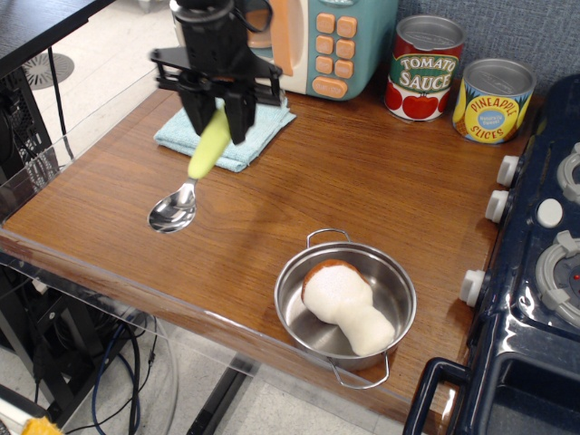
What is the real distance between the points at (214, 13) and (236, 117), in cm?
8.2
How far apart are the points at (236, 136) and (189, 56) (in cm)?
7.3
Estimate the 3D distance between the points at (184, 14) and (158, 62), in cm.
6.5
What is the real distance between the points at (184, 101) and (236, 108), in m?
0.043
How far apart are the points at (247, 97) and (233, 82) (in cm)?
2.0
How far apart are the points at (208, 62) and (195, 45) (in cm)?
1.4
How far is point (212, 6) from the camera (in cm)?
34.7
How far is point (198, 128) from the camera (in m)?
0.436
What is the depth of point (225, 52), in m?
0.376
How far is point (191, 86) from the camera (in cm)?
40.7
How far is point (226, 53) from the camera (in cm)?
37.7
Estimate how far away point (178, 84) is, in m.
0.405
